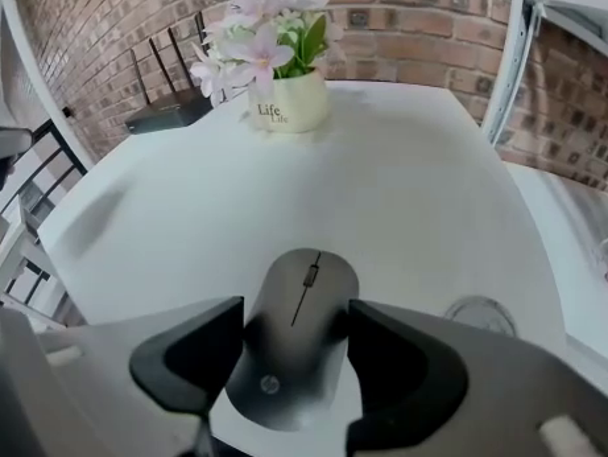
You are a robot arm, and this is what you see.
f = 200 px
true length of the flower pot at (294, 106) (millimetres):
114
